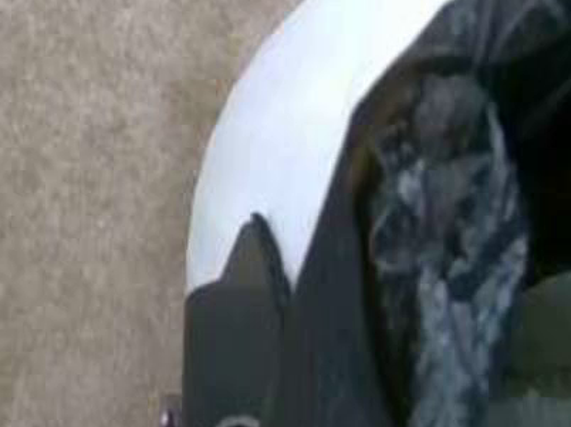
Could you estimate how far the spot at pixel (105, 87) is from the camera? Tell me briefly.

Roughly 413 mm from the viewpoint.

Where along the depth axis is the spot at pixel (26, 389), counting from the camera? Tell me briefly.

It's 327 mm away.

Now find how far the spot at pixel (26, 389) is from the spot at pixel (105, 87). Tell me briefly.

150 mm or so.

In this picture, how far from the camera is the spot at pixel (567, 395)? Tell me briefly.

119 mm from the camera.

